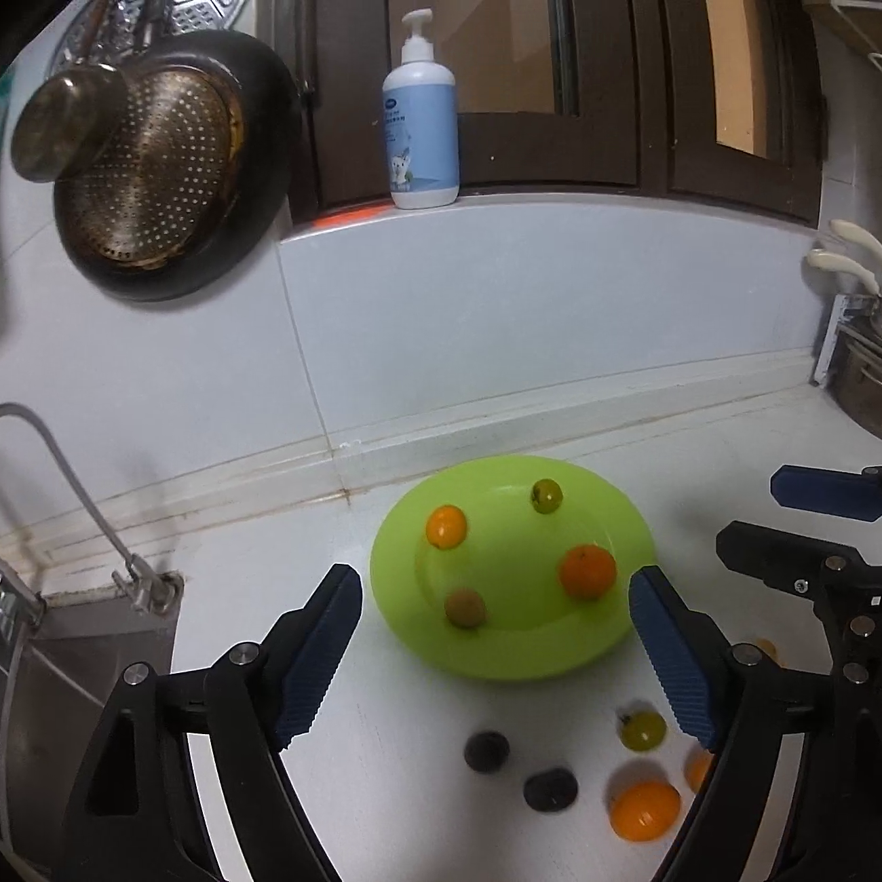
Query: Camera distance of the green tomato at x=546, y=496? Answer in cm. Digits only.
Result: 34.4
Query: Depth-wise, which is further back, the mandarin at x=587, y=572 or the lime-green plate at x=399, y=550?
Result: lime-green plate
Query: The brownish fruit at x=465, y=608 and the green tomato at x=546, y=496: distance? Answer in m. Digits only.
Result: 0.122
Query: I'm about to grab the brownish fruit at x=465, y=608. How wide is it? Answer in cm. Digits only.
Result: 2.8
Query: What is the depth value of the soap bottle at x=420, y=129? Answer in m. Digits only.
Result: 0.240
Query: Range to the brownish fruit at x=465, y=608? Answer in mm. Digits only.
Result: 264
